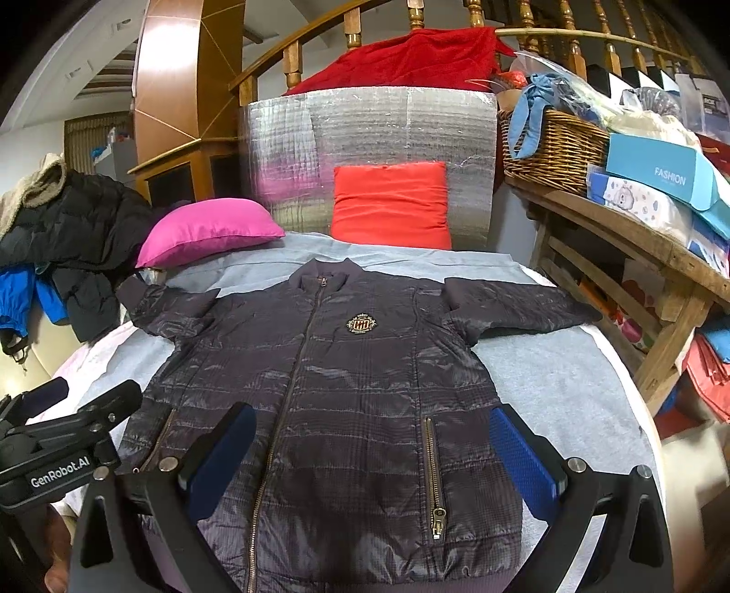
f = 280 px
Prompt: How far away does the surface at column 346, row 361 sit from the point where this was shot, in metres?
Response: The surface at column 346, row 361 sits 0.38 m from the camera.

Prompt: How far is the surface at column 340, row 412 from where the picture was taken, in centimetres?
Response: The distance between the lens and the surface at column 340, row 412 is 30 cm.

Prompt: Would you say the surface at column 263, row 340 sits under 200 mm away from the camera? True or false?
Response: False.

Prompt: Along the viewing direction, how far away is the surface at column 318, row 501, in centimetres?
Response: The depth of the surface at column 318, row 501 is 21 cm.

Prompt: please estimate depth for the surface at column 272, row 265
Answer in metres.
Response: From the lens, the surface at column 272, row 265 is about 0.66 m away.

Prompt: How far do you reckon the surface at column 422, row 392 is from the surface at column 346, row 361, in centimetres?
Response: The surface at column 346, row 361 lies at a distance from the surface at column 422, row 392 of about 11 cm.

